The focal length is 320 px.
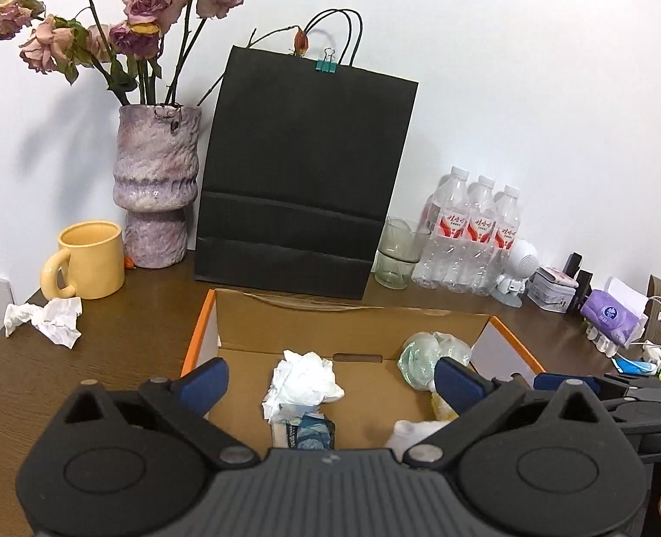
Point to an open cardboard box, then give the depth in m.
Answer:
[290, 324], 0.321 m

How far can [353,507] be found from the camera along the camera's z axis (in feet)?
0.143

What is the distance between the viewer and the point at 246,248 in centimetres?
43.3

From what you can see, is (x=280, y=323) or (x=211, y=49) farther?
(x=211, y=49)

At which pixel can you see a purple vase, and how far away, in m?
[156,185], 0.375 m

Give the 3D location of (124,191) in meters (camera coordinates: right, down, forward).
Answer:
(-0.281, -0.108, 0.369)

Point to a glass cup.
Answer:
(394,259)

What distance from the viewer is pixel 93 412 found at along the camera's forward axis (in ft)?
0.227

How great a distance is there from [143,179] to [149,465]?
1.341 feet

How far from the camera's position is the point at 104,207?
480 millimetres

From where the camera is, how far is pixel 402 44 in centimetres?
43.3

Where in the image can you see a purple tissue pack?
(611, 315)

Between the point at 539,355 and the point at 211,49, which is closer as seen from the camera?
the point at 211,49

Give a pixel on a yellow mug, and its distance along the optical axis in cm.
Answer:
(89, 259), 31.2 cm

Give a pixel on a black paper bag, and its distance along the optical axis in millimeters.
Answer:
[299, 181], 411 millimeters

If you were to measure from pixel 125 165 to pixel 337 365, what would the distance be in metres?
0.372

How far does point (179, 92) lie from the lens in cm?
42.4

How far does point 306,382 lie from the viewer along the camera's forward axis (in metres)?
0.267

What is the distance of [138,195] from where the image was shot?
0.370 meters

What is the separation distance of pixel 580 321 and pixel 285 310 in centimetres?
71.3

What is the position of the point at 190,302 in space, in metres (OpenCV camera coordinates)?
(-0.179, 0.043, 0.384)

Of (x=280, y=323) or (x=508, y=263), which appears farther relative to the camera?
(x=508, y=263)

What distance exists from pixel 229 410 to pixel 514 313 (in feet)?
1.808
